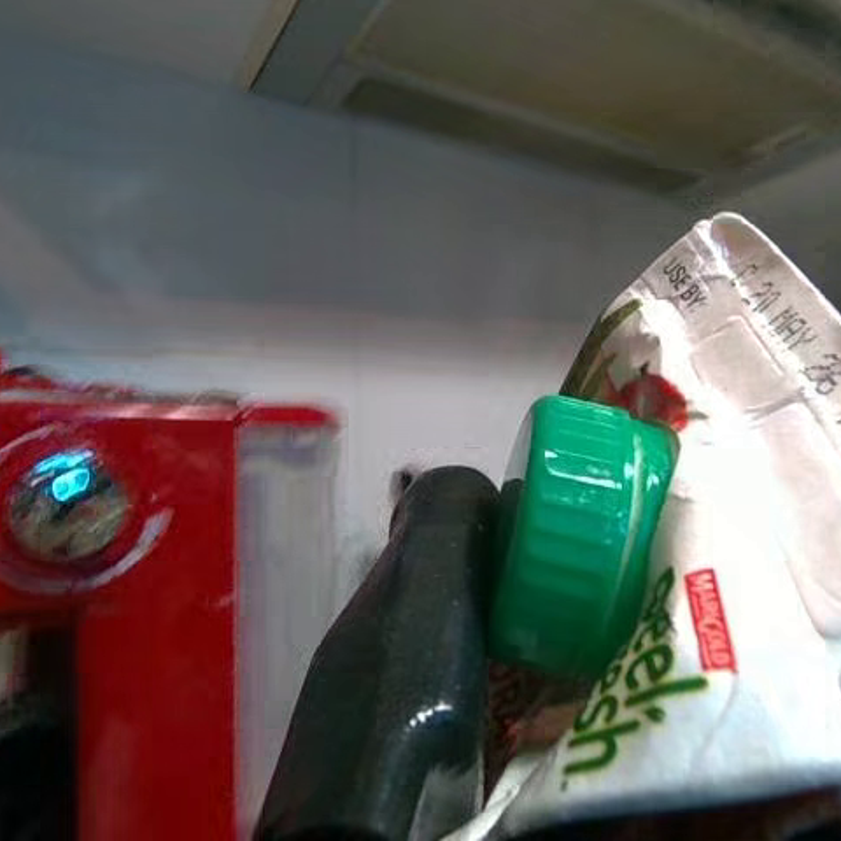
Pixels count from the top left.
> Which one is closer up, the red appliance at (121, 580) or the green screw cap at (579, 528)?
the green screw cap
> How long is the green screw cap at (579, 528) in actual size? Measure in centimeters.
2.6 cm
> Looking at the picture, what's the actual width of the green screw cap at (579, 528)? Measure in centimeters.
1.4 cm
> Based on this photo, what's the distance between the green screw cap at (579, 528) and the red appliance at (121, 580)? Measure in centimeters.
32.6 cm
